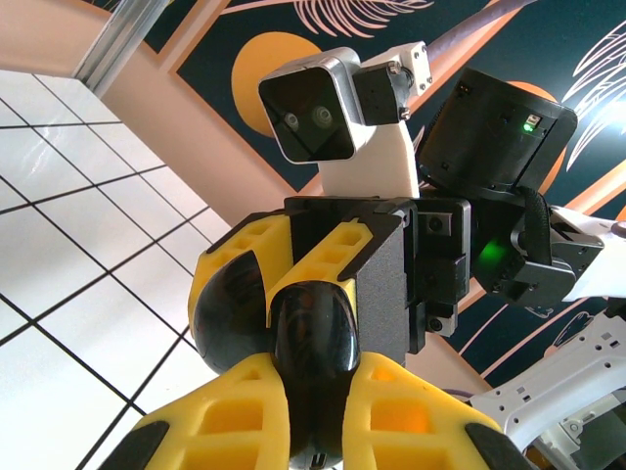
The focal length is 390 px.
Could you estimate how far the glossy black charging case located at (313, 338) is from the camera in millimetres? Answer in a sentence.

In camera coordinates, the glossy black charging case located at (313, 338) has a depth of 81 mm.

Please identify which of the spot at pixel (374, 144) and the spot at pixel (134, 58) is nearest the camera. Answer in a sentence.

When the spot at pixel (374, 144) and the spot at pixel (134, 58) are compared by distance to the camera, the closer is the spot at pixel (374, 144).

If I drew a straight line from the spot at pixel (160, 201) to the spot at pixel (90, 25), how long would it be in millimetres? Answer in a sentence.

distance from the spot at pixel (160, 201) to the spot at pixel (90, 25) is roughly 321 mm

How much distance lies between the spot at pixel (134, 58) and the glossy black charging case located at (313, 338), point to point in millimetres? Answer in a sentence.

A straight line from the spot at pixel (134, 58) to the glossy black charging case located at (313, 338) would be 768 mm long.

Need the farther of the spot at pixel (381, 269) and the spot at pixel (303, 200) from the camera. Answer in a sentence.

Of the two, the spot at pixel (381, 269) and the spot at pixel (303, 200), the farther is the spot at pixel (303, 200).

